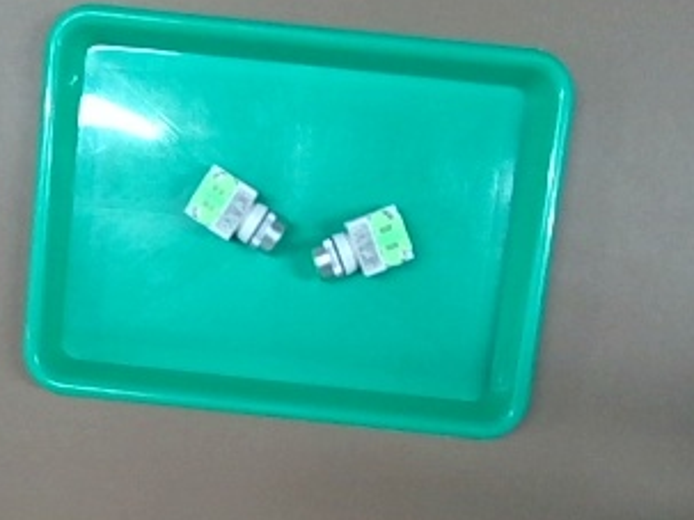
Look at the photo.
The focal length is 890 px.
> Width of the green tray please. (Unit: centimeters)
33.5 centimeters
